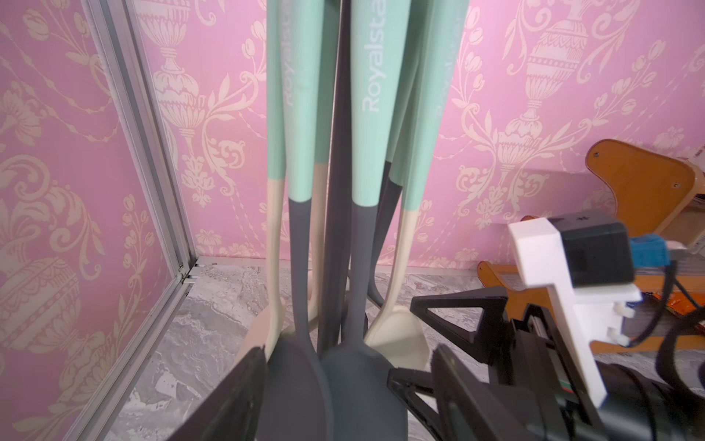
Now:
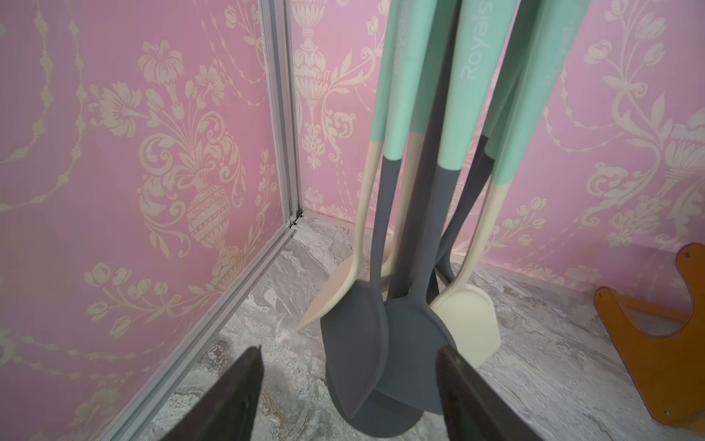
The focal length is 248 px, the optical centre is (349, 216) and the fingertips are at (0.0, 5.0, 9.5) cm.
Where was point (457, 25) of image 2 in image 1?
[349, 52]
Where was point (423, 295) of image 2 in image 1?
[360, 335]
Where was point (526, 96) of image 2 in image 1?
[420, 122]
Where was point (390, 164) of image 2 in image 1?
[299, 206]
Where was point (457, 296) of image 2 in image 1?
[388, 320]
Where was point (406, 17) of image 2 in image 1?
[290, 40]
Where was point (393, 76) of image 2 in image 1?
[286, 107]
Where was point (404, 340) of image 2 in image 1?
[345, 386]
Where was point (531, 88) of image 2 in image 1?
[423, 114]
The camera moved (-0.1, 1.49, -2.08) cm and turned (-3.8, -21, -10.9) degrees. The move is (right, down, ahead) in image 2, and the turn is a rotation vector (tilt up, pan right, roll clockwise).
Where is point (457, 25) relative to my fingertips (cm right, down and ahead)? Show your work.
Same point in image 1: (349, 52)
Lens distortion: small, but non-square pixels can throw off triangulation
Depth by eye ≈ 11.4 cm
Right of the camera ≈ 5.0 cm
Down from the camera ≈ -8.3 cm
From the fingertips = (right, down, depth) − fingertips = (5.0, -8.3, 11.4) − (0.0, 5.0, 9.5) = (5.0, -13.3, 1.9) cm
Between the fingers? no
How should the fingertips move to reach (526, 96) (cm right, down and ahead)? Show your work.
Same point in image 1: (420, 122)
Lens distortion: small
Corrected for the turn = (420, 122) rotated by (3.8, 21, 10.9) degrees = (564, 108)
Disparity in x = 564 − 526 = 38 px
Pixels from centre = 564 − 349 = 215 px
Depth = (focal length × move right − pixels from centre × move ahead) / disparity = (248 × (-0.1) − 215 × (-2.08)) / 38 = (-24.8 − (-447.2)) / 38 = 422.4 / 38 = 11.1 cm
Right of the camera ≈ 8.0 cm
Down from the camera ≈ -5.0 cm
From the fingertips = (right, down, depth) − fingertips = (8.0, -5.0, 11.1) − (0.0, 5.0, 9.5) = (8.0, -10.0, 1.6) cm
Between the fingers? no
